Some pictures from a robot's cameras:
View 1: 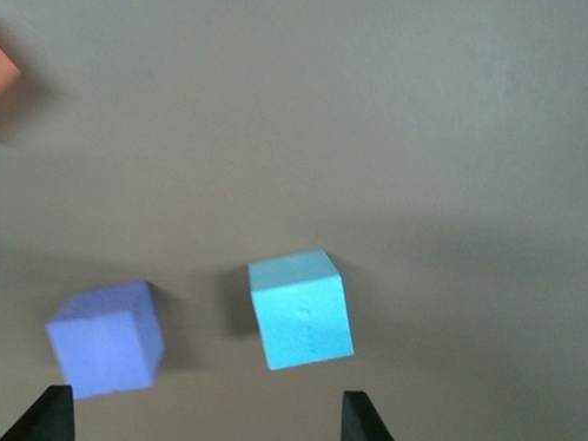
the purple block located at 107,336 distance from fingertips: 16 centimetres.
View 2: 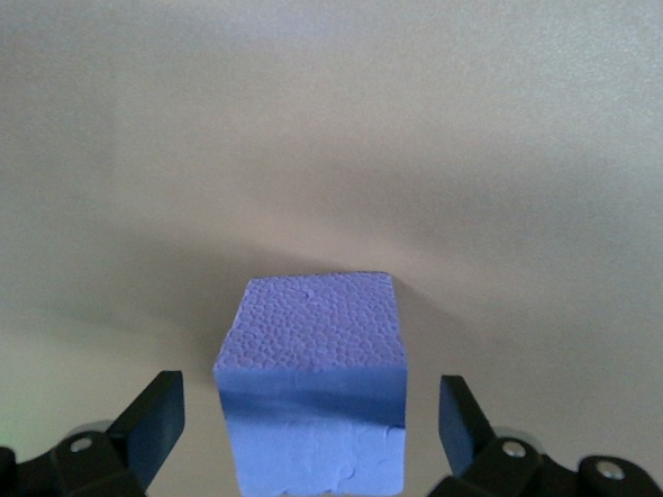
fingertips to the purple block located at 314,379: 0 centimetres right, then 2 centimetres up, then 3 centimetres back.
